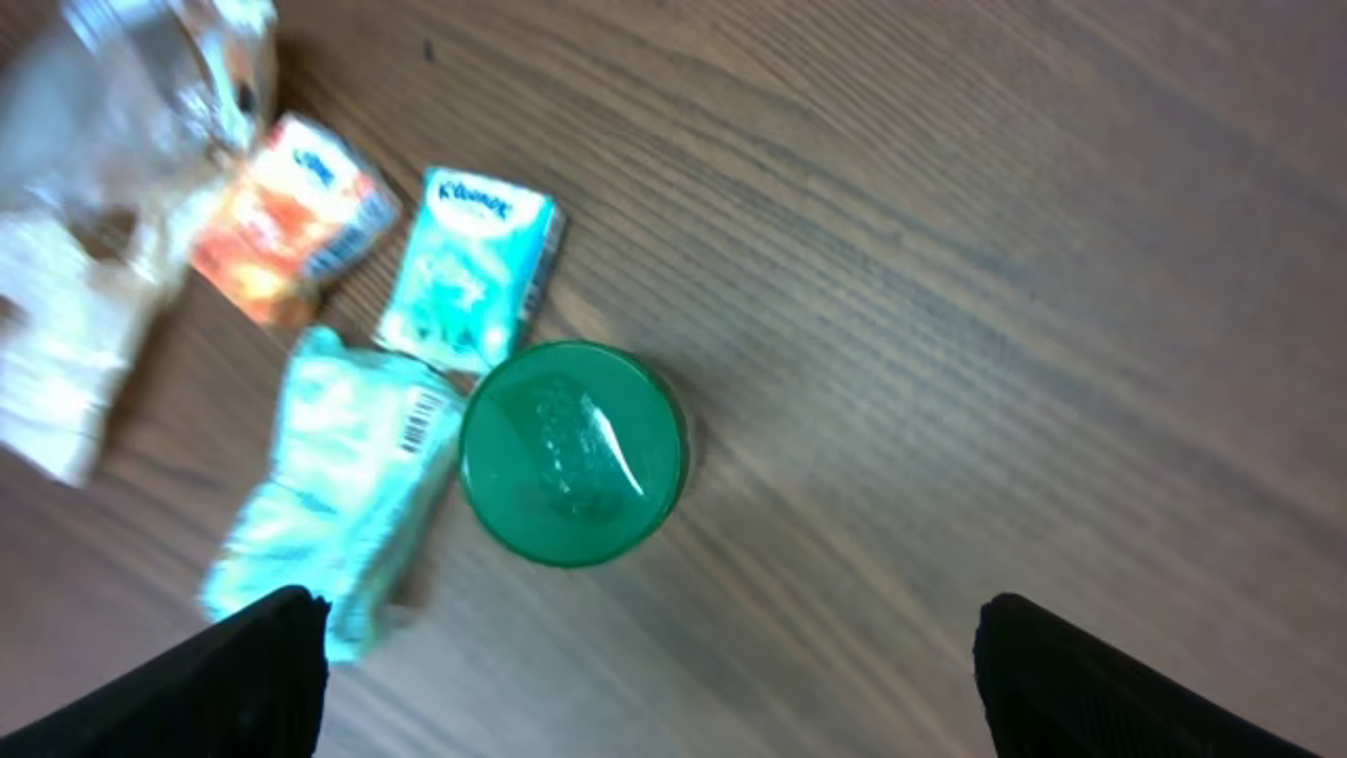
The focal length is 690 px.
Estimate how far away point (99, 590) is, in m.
0.298
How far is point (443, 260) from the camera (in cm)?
25.7
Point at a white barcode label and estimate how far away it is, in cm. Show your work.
Pixel: (428, 403)
Edge pixels: (414, 453), (430, 392)
Size in the image = √((430 − 414)² + (453 − 392)²) = 63 px
Physical size ≈ 2.4 cm
Depth = focal length × physical size ÷ size in the image = 690 × 2.4 ÷ 63 = 26.3 cm
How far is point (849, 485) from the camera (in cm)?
26.8
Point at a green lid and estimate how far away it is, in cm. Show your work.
Pixel: (577, 453)
Edge pixels: (461, 453), (689, 453)
Size in the image = 689 − 461 = 228 px
Physical size ≈ 6.6 cm
Depth = focal length × physical size ÷ size in the image = 690 × 6.6 ÷ 228 = 20.0 cm
